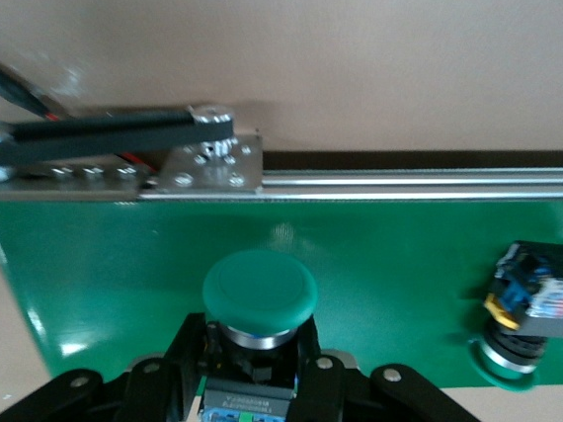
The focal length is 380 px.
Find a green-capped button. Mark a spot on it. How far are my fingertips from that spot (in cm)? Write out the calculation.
Where the fingertips would meet: pixel (249, 333), depth ≈ 16.4 cm
Green-capped button: pixel (261, 293), depth ≈ 13.5 cm
Ahead = object depth - fingertip depth = 13.5 - 16.4 = -2.9 cm
Right of the fingertips ≈ 0.6 cm
Down from the fingertips ≈ -2.6 cm
Total distance = sqrt(ahead^2 + right^2 + down^2) = sqrt((-2.9)^2 + 0.6^2 + (-2.6)^2) = 3.9 cm
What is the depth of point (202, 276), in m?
0.20
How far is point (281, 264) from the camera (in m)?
0.15
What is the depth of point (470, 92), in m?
0.22
